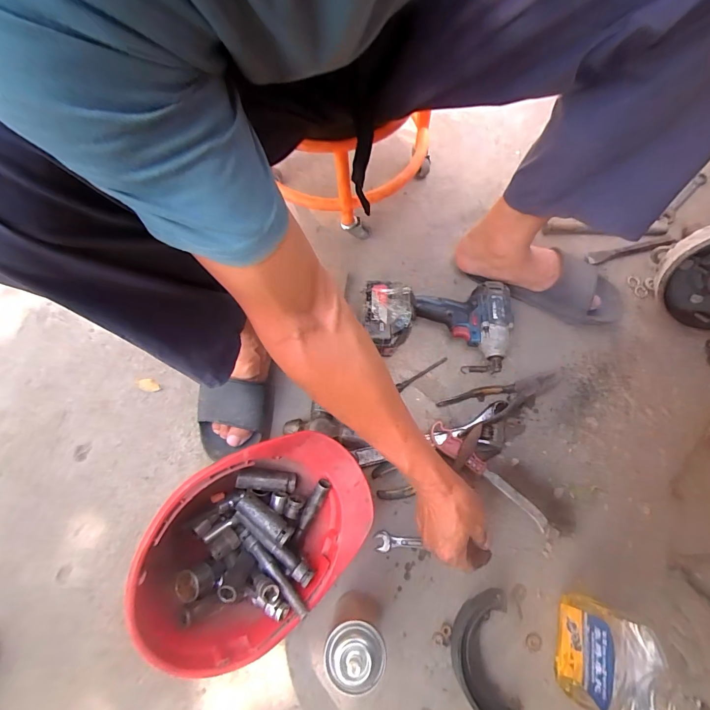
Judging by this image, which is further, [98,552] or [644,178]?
[98,552]

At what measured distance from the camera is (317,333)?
35.1cm

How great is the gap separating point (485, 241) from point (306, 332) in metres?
0.420

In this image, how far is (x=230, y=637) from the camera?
46.1 centimetres

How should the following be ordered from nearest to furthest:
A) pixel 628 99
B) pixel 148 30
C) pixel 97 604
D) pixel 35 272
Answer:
pixel 148 30 < pixel 35 272 < pixel 628 99 < pixel 97 604

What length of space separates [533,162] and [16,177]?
547mm

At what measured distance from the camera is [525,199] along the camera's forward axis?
0.555 m

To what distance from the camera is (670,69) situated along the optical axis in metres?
0.383

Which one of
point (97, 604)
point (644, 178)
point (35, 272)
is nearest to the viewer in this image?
point (35, 272)

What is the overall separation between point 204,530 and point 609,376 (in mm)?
658

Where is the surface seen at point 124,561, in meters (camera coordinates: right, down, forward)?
(-0.332, 0.297, 0.566)

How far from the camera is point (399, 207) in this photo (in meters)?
0.792

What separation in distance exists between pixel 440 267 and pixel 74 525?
72.6 cm

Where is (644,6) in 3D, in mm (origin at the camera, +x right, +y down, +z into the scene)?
(243, -293, 330)

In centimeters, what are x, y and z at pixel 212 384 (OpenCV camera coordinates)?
(-15.6, 3.3, 43.0)

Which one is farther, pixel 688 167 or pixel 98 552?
pixel 98 552

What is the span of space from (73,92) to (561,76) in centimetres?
43.2

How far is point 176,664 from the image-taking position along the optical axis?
411 millimetres

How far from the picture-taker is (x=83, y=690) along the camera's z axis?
494 mm

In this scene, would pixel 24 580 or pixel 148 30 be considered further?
pixel 24 580

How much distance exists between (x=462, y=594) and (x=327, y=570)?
0.191 meters

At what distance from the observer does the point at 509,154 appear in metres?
0.831

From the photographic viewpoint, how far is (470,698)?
0.475 meters
